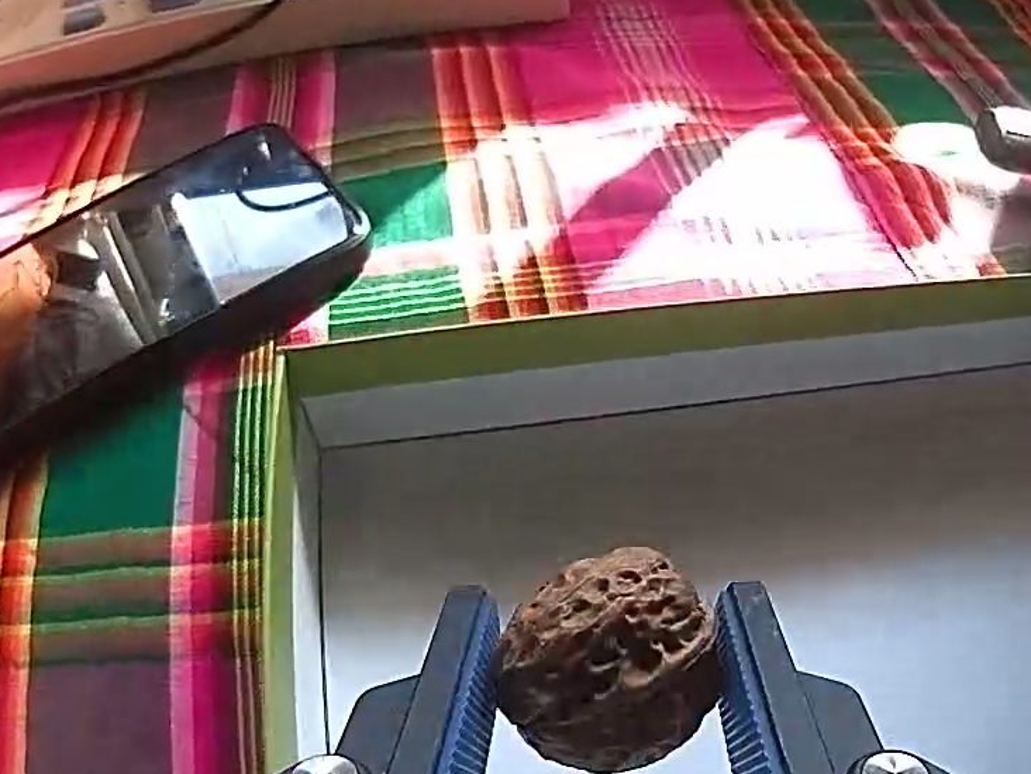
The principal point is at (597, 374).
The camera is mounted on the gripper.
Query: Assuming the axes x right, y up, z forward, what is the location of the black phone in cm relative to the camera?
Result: (-10.2, 3.8, 21.6)
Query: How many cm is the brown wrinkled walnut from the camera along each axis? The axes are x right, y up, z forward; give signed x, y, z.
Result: (0.0, -3.4, 10.1)
